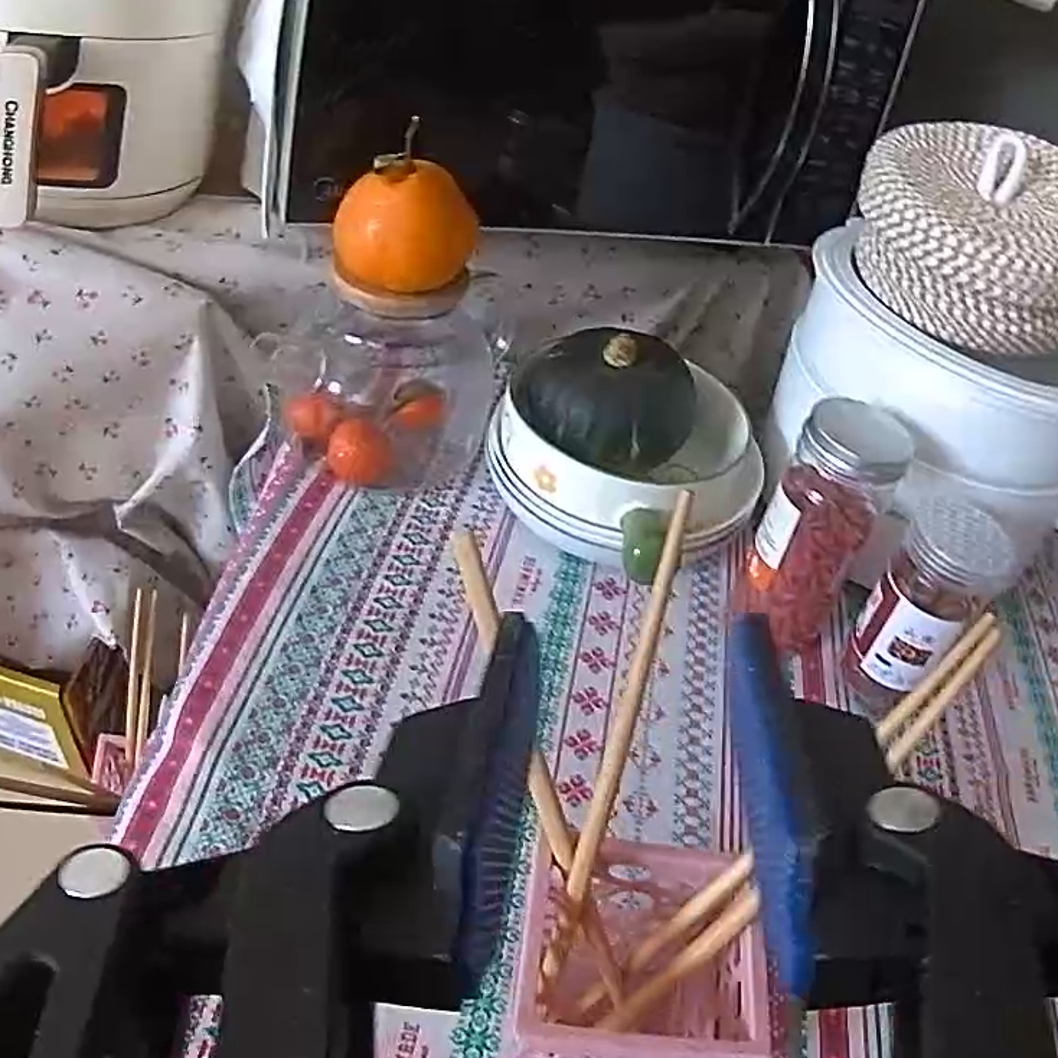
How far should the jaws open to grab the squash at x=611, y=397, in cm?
approximately 10.1 cm
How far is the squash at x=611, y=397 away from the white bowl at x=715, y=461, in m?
approximately 0.077 m
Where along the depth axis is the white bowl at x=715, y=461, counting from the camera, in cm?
approximately 53.6 cm
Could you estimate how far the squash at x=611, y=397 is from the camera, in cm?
approximately 51.1 cm
